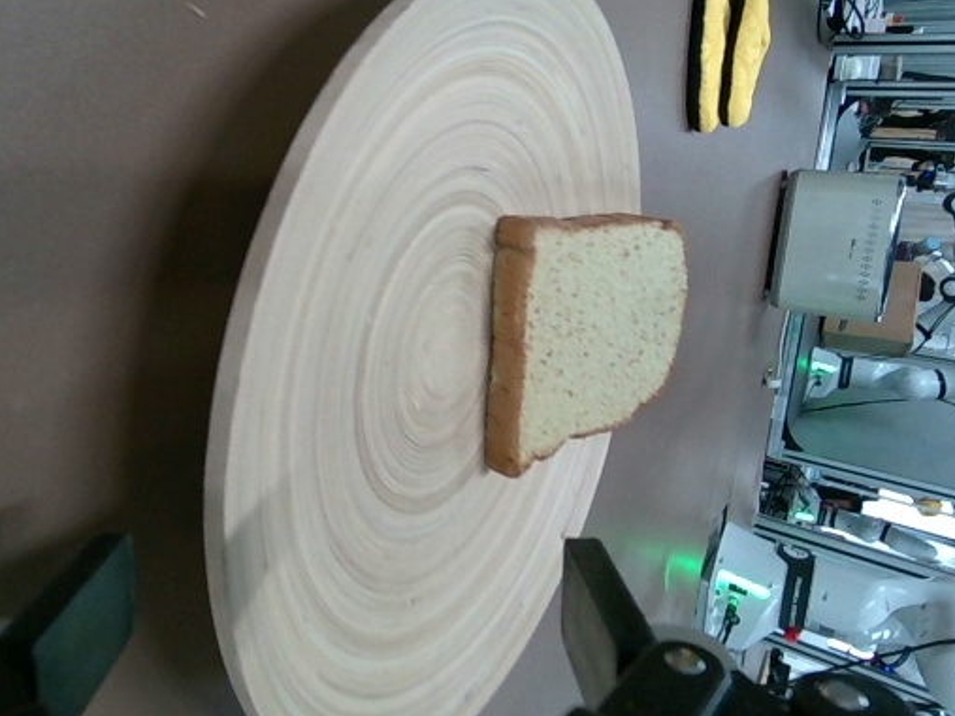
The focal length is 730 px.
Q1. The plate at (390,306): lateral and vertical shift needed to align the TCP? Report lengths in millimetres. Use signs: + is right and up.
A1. [8, 43]

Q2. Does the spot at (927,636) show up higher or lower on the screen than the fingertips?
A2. lower

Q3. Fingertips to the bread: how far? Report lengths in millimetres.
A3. 211

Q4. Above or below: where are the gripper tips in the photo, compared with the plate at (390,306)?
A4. below

